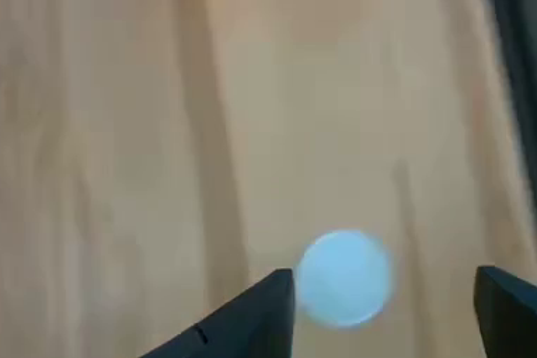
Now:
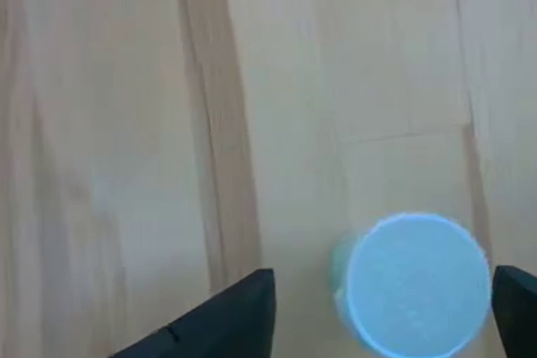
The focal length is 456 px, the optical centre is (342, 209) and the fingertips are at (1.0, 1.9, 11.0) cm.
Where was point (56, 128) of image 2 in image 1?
[91, 174]
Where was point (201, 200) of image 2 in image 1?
[199, 224]
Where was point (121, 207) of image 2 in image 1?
[138, 227]
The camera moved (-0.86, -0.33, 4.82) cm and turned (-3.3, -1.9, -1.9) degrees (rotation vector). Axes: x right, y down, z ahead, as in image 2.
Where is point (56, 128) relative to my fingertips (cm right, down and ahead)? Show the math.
Match in image 1: (91, 174)
Lens distortion: small
With the camera's turn undone = (91, 174) rotated by (3.3, 1.9, 1.9) degrees = (111, 140)
Parallax in x = 111 - 56 = 55 px
Pixels from centre = 111 - 342 = -231 px
Depth = (focal length * move right - pixels from centre * move ahead) / parallax = (456 * (-0.86) - (-231) * 4.82) / 55 = (-392.16 - (-1113.42)) / 55 = 721.26 / 55 = 13.1 cm
Right of the camera = (x - centre x) * depth / focal length = (56 - 342) * 13.1 / 456 = -8.2 cm
Down from the camera = (y - centre y) * depth / focal length = (128 - 209) * 13.1 / 456 = -2.3 cm
From the fingertips = (right, down, depth) - fingertips = (-8.2, -2.3, 13.1) - (1.0, 1.9, 11.0) = (-9.2, -4.2, 2.1) cm
Between the fingers? no
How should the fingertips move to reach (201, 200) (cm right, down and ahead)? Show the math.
Match in image 1: (199, 224)
Lens distortion: small, but the shift is too small to rely on once the turn is undone
Depth by eye ~ 13.2 cm
Right of the camera = (x - centre x) * depth / focal length = (201 - 342) * 13.2 / 456 = -4.1 cm
Down from the camera = (y - centre y) * depth / focal length = (200 - 209) * 13.2 / 456 = -0.3 cm
From the fingertips = (right, down, depth) - fingertips = (-4.1, -0.3, 13.2) - (1.0, 1.9, 11.0) = (-5.1, -2.2, 2.2) cm
Between the fingers? no
